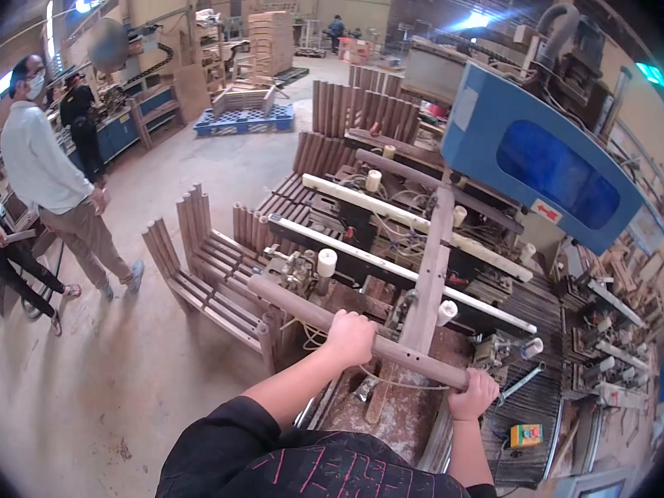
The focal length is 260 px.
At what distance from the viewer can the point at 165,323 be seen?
4.021ft

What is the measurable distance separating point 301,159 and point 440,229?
1.04m

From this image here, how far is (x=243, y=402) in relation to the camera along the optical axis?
0.31 metres

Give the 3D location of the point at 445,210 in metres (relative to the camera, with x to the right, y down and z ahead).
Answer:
(0.352, -0.119, 0.735)

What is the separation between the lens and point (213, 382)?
47.09 inches

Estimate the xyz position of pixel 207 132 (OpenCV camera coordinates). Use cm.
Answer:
(-139.1, -132.1, 242.1)

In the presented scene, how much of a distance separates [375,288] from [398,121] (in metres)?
0.87

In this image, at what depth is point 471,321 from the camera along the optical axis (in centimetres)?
71.9

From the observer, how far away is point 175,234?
1804mm

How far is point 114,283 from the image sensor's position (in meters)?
1.22

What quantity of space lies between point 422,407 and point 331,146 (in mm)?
1324

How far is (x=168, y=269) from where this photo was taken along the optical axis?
38.64 inches

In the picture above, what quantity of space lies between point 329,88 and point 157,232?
1115 millimetres

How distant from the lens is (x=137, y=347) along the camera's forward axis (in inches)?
43.10

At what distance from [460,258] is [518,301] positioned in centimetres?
35.2

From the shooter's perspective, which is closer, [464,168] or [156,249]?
[464,168]

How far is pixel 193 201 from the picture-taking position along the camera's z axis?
39.72 inches

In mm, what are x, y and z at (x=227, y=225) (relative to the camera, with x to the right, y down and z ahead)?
(-914, -206, 2117)

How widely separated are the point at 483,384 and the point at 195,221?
1.23 meters
